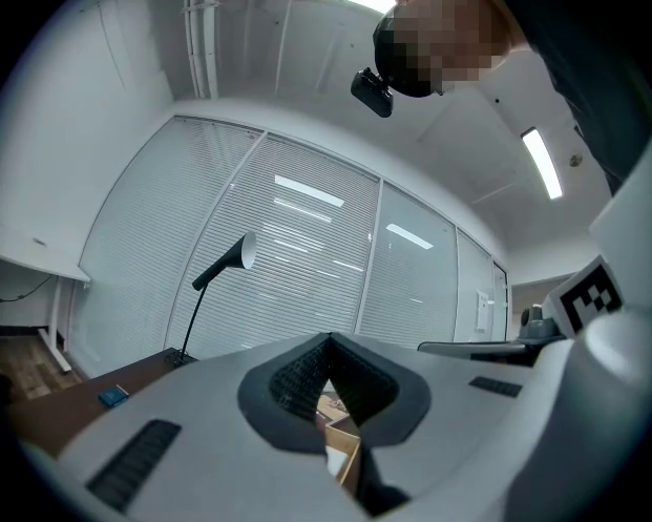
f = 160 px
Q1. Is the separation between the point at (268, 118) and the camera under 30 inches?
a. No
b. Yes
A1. a. No

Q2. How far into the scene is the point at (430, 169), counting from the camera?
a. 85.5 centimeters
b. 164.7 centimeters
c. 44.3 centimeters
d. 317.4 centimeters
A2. b. 164.7 centimeters

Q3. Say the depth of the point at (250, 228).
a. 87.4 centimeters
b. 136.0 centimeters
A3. a. 87.4 centimeters

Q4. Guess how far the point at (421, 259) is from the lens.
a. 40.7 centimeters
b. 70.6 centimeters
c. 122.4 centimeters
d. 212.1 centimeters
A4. c. 122.4 centimeters

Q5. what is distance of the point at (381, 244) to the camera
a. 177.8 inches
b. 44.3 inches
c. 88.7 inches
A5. b. 44.3 inches

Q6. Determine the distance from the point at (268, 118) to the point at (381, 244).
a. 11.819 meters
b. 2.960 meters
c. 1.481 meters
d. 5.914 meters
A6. c. 1.481 meters

